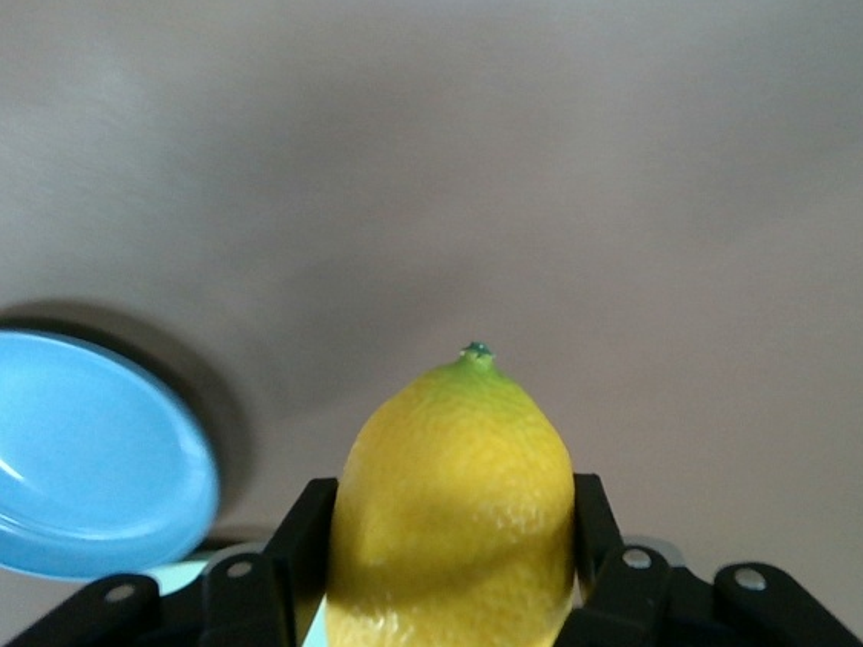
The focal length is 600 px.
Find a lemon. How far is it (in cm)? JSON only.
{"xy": [451, 531], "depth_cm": 12.9}
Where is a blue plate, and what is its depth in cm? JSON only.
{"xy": [108, 459], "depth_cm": 37.8}
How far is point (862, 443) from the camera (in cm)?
41.2
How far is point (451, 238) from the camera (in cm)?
33.5
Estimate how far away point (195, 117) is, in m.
0.302
